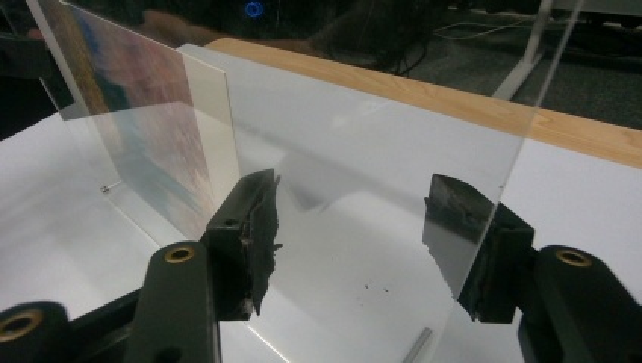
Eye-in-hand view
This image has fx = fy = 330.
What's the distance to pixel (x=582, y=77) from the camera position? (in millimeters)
1391 mm
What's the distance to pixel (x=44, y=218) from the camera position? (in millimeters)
330 mm
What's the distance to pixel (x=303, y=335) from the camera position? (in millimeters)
215 mm
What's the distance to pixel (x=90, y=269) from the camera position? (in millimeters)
278 mm
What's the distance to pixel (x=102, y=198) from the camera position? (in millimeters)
338 mm
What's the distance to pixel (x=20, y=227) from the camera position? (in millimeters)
325 mm
